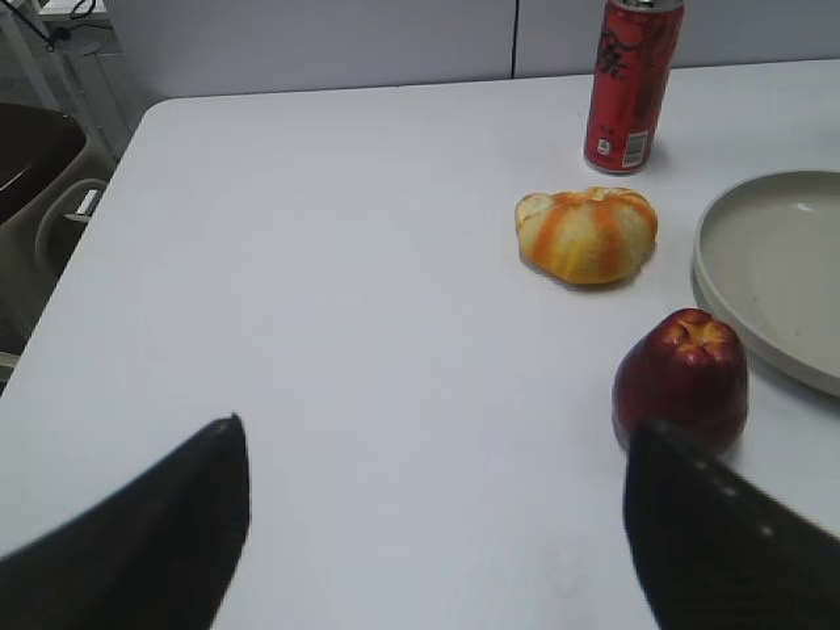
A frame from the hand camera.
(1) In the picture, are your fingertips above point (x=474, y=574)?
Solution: Yes.
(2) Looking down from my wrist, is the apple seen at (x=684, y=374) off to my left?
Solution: No.
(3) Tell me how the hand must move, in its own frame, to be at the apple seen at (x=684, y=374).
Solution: 0.136 m to the right, 0.090 m down and 0.203 m forward.
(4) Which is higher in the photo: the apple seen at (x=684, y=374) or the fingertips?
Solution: The apple seen at (x=684, y=374).
